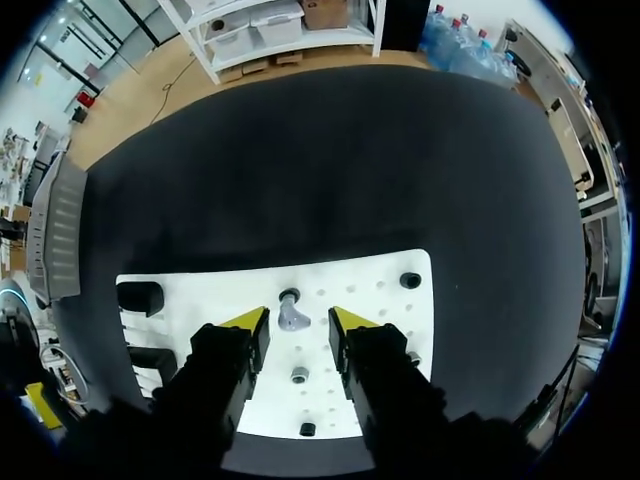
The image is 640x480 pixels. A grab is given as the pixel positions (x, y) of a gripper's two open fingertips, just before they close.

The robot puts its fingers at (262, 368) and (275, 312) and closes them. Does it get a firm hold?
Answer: No

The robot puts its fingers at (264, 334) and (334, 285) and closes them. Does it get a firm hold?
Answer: Yes

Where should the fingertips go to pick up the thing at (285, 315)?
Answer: [[273, 326], [315, 287]]

